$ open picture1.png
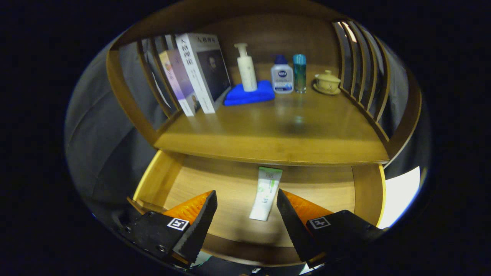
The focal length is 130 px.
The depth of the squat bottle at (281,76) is twenty-eight centimetres.
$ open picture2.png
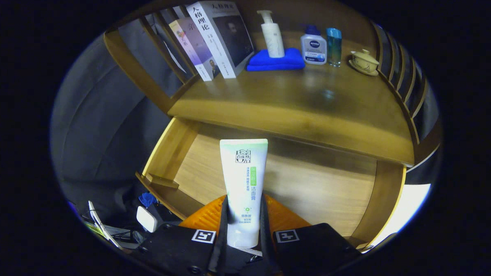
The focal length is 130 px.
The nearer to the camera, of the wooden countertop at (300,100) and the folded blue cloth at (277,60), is the wooden countertop.
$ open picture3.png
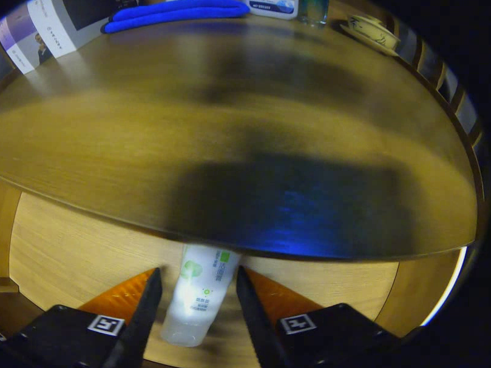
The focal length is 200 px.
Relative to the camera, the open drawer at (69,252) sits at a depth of thirteen centimetres.
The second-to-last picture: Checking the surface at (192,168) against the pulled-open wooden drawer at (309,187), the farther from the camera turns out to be the surface at (192,168).
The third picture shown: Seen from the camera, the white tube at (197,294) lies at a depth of eleven centimetres.
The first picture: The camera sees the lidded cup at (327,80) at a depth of twenty-six centimetres.
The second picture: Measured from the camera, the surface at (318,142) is sixteen centimetres away.
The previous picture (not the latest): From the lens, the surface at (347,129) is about fifteen centimetres away.
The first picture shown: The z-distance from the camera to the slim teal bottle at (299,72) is twenty-seven centimetres.
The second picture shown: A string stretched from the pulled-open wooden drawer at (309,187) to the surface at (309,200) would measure three centimetres.
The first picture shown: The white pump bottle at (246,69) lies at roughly twenty-nine centimetres from the camera.
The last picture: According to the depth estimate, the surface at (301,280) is sixteen centimetres from the camera.
